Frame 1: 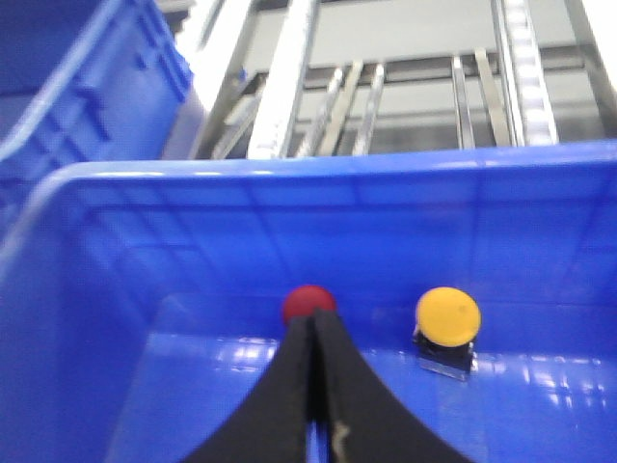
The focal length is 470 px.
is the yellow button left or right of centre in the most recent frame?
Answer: right
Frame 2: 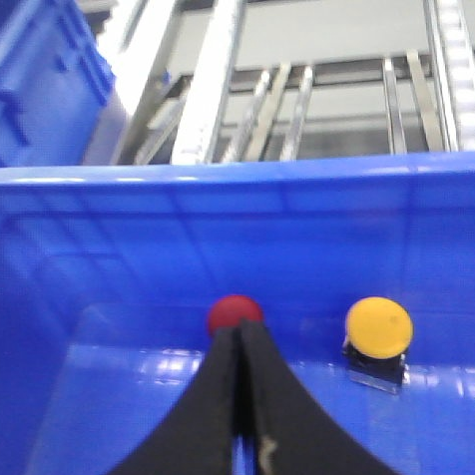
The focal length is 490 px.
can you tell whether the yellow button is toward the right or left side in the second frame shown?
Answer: right
